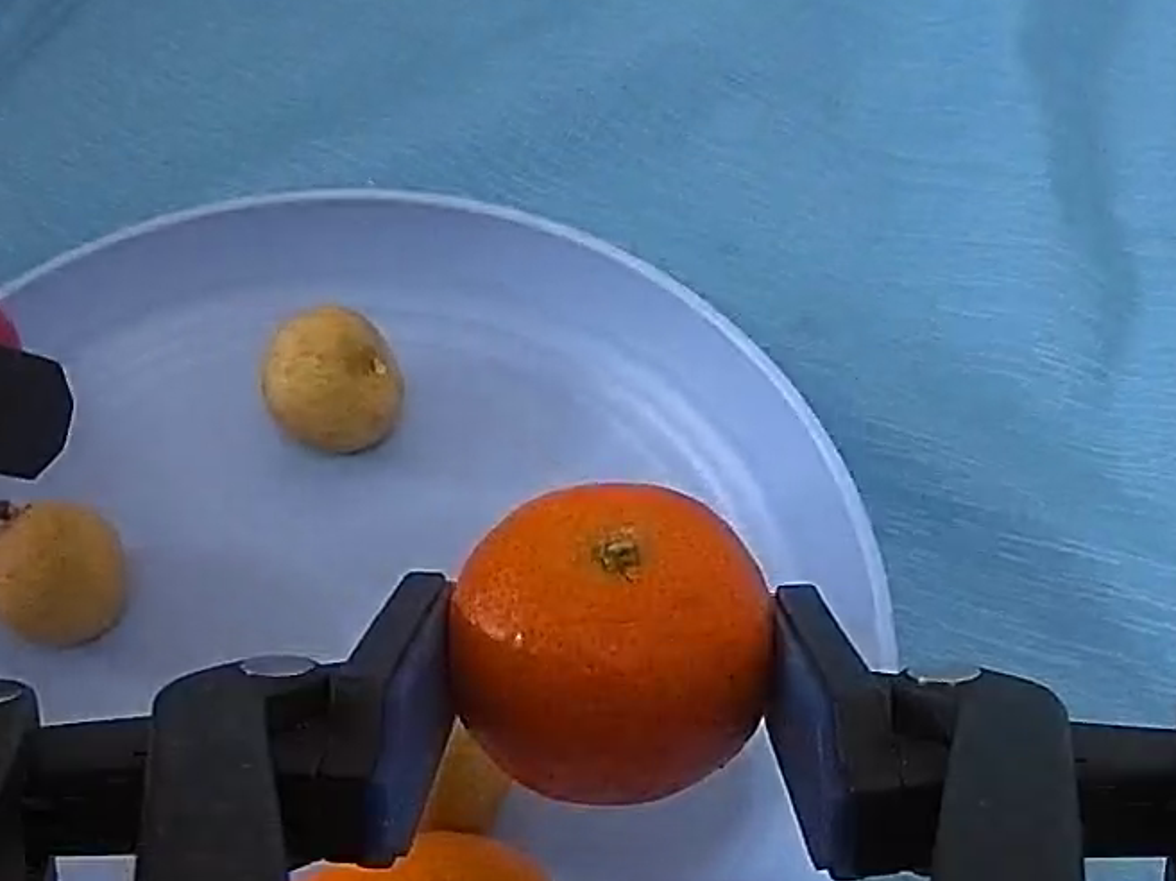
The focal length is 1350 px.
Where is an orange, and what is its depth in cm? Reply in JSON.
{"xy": [611, 650], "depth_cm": 12.1}
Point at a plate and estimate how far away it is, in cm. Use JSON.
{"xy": [552, 360], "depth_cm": 25.0}
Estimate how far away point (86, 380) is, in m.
0.250
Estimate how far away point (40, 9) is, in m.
0.353
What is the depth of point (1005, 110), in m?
0.301
